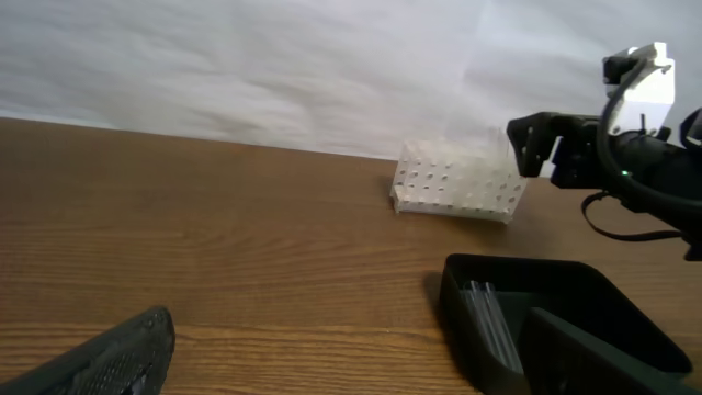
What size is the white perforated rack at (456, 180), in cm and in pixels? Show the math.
Actual size ≈ 18.5 cm
Opposite edges: (396, 171), (526, 184)
Apparent size = √((526 − 396)² + (184 − 171)²) = 131 px
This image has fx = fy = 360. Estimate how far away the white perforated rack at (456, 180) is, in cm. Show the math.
Distance = focal length × actual size ÷ apparent size = 360 × 18.5 ÷ 131 = 50.8 cm
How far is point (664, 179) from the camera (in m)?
0.277
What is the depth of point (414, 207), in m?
0.508
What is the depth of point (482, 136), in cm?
66.4
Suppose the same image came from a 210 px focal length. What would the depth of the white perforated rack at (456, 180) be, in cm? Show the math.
Distance = focal length × actual size ÷ apparent size = 210 × 18.5 ÷ 131 = 29.7 cm
